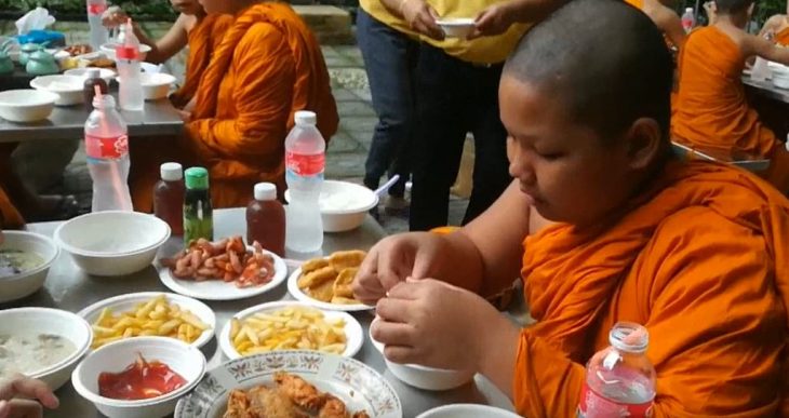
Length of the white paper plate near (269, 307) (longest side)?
Approx. 0.18 metres
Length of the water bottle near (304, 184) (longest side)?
Approx. 0.21 metres
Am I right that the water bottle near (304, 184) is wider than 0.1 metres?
No
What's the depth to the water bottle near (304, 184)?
Approx. 1.95 metres
